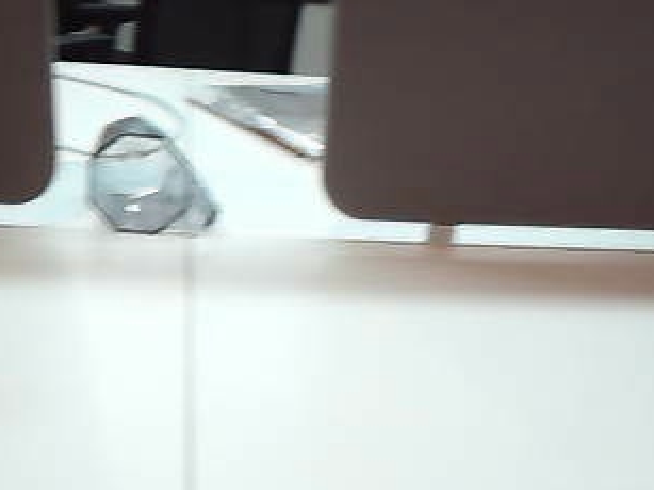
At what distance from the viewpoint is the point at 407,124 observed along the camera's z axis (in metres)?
0.72

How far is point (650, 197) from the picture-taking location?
0.76 metres

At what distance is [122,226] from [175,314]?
15.2 centimetres

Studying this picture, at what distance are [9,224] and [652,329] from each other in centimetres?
47.1

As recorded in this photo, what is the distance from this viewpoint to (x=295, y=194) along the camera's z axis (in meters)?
0.86

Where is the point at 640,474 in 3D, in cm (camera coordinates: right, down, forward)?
(15.4, 11.3, 47.7)

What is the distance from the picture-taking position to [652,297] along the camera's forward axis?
711 mm

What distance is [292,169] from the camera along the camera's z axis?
93.1 centimetres

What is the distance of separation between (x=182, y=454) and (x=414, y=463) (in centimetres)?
11.2

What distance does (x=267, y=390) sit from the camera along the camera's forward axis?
519 mm

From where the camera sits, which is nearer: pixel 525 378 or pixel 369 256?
pixel 525 378

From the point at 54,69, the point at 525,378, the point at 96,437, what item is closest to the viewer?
the point at 96,437

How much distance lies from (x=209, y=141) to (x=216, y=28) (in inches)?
65.10

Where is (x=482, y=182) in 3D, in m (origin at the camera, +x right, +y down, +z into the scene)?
(0.116, -0.047, 0.740)

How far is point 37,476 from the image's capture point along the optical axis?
42.1 cm

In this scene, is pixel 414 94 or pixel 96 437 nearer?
pixel 96 437

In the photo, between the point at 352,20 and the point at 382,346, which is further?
the point at 352,20

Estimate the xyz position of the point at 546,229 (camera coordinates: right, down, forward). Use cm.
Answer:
(16.9, -1.2, 76.1)

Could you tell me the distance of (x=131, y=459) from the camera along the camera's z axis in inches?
17.44

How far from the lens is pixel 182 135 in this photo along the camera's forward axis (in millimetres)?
1007

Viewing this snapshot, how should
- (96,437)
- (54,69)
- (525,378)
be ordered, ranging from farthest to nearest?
(54,69), (525,378), (96,437)

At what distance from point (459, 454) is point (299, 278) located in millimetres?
236

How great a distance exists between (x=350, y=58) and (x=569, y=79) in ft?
0.53
